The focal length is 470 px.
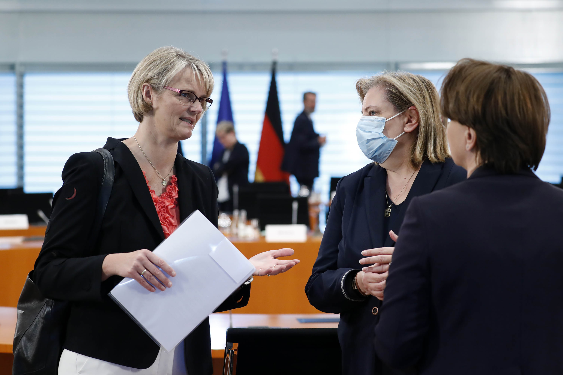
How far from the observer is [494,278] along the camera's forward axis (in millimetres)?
961

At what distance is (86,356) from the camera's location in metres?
1.32

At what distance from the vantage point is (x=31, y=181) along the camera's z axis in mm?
9039

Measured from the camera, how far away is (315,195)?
4.90m

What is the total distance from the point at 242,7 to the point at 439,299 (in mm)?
8292

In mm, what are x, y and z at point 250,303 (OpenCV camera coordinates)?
(-224, 842, 3387)

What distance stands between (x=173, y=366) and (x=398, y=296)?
78cm

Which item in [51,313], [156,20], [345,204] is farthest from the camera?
[156,20]

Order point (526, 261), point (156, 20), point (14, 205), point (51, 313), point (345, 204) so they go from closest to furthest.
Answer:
point (526, 261) < point (51, 313) < point (345, 204) < point (14, 205) < point (156, 20)

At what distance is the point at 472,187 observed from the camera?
1.02m

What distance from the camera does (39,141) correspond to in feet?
29.4

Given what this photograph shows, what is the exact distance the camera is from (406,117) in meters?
1.64

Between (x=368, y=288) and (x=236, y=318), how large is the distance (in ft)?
3.40

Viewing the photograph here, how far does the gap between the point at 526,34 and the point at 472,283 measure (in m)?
9.26

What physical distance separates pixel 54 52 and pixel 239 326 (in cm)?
844

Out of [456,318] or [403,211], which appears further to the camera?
[403,211]

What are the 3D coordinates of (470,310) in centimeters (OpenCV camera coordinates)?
(40, 26, 98)

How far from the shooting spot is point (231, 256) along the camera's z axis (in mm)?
1291

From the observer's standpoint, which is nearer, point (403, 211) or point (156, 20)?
point (403, 211)

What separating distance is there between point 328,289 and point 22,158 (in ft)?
29.9

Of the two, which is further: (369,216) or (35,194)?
(35,194)

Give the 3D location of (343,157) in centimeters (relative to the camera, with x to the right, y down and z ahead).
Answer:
(120, -59, 902)

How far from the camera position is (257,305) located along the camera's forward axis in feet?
11.1
